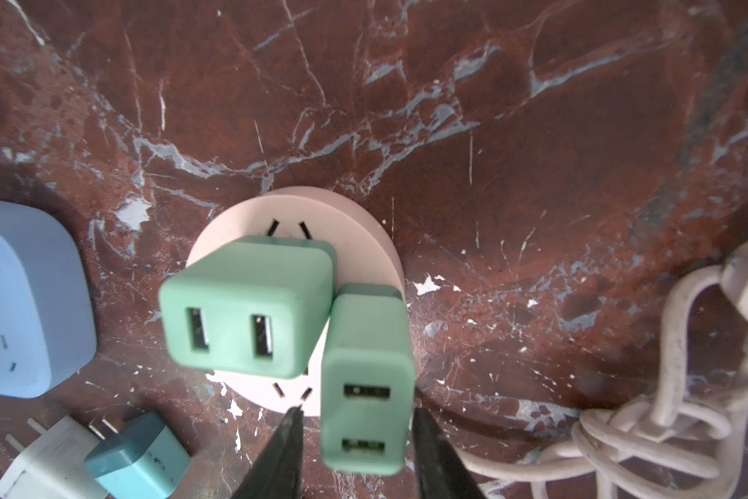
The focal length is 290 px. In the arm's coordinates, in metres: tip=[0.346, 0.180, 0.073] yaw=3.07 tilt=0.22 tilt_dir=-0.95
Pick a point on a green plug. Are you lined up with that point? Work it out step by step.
Green plug: at (367, 383)
Spot straight below the gripper: (350, 421)
Error right in the image ≈ 0.006 m
Error up in the image ≈ 0.024 m
Image right, in the arm's axes = (cos(yaw), sin(yaw)) = (cos(3.07), sin(3.07)) = (-0.997, 0.072)
Image up, in the arm's axes = (-sin(yaw), cos(yaw)) = (-0.072, -0.997)
Move = error right × image right + error up × image up = 0.006 × (-0.997, 0.072) + 0.024 × (-0.072, -0.997) = (-0.008, -0.023) m
Target = tip + move = (0.346, 0.180) + (-0.008, -0.023) = (0.338, 0.157) m
Length of the move = √((-0.008)² + (-0.023)²) = 0.024 m
Lined up (within 0.02 m)? 0.024 ≥ 0.02, so no
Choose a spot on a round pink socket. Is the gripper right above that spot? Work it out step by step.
Round pink socket: at (354, 221)
Spot straight below the gripper: (350, 421)
Error right in the image ≈ -0.003 m
Error up in the image ≈ 0.055 m
Image right, in the arm's axes = (cos(yaw), sin(yaw)) = (cos(3.07), sin(3.07)) = (-0.997, 0.072)
Image up, in the arm's axes = (-sin(yaw), cos(yaw)) = (-0.072, -0.997)
Move = error right × image right + error up × image up = -0.003 × (-0.997, 0.072) + 0.055 × (-0.072, -0.997) = (-0.001, -0.055) m
Target = tip + move = (0.346, 0.180) + (-0.001, -0.055) = (0.345, 0.125) m
Length of the move = √((-0.001)² + (-0.055)²) = 0.055 m
Lined up (within 0.02 m)? 0.055 ≥ 0.02, so no
